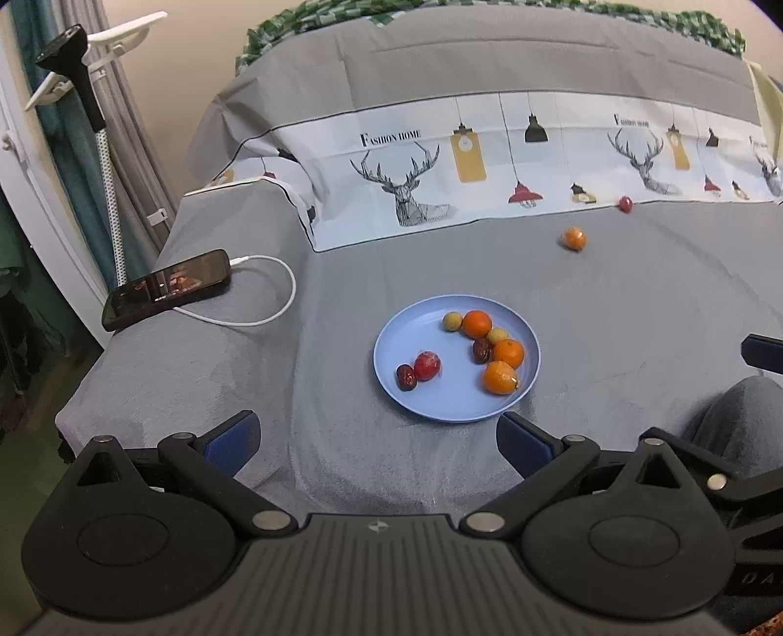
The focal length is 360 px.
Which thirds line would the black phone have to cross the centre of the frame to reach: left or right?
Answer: right
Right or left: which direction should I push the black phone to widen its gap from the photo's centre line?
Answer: left
